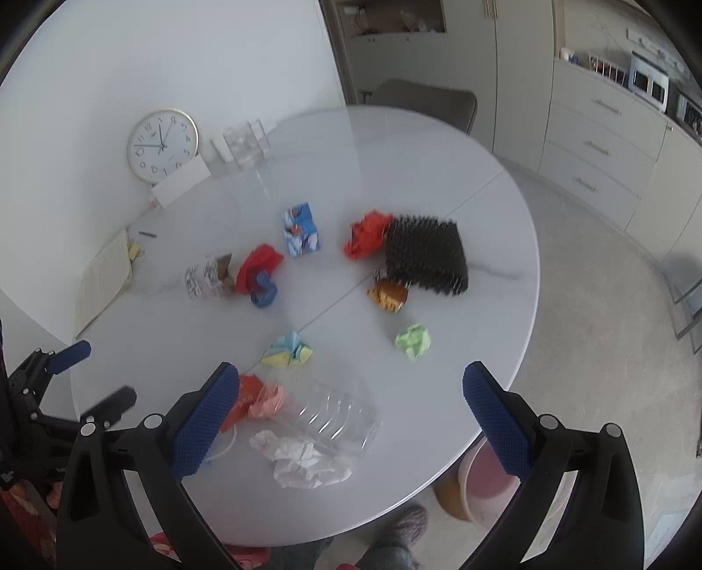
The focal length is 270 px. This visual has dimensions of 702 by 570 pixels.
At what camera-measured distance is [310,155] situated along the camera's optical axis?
0.636 m

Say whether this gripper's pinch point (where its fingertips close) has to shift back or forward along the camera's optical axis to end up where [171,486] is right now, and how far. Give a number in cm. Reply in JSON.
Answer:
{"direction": "back", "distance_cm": 8.8}

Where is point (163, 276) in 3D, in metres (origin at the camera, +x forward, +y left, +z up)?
(0.490, 0.408, 0.026)

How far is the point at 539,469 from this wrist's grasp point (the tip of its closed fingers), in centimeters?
9.7

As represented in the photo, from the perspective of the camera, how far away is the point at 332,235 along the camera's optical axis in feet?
1.455

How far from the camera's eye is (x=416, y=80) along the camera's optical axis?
68.69 inches

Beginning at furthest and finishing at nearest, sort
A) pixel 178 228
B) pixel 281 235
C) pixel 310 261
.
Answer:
1. pixel 178 228
2. pixel 281 235
3. pixel 310 261

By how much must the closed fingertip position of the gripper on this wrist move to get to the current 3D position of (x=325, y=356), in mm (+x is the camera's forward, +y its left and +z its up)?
(196, 32, -47)

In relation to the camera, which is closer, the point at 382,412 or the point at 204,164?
the point at 382,412

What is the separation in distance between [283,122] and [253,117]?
4.80 inches

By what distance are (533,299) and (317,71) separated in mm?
1084

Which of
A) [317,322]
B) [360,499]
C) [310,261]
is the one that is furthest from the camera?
[310,261]

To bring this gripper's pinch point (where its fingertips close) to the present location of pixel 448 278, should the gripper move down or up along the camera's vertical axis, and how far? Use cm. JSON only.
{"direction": "up", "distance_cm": 5.0}

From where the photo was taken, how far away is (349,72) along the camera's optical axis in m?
2.168

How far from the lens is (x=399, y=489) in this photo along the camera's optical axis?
221mm

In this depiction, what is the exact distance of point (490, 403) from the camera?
8.2cm

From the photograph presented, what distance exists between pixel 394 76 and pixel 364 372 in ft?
8.493

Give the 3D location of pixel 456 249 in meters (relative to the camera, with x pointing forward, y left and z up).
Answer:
(0.337, -0.140, 0.053)

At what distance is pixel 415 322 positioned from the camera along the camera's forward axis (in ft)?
1.074

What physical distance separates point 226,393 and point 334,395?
0.712 ft

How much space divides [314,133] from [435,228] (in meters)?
0.585

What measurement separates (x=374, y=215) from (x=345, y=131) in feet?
1.569

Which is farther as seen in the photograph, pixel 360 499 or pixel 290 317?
pixel 290 317

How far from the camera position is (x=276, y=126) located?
858mm

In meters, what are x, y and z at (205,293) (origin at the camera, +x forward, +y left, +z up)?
(0.394, 0.234, -0.007)

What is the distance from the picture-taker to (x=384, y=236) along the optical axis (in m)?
0.370

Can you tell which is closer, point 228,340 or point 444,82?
point 228,340
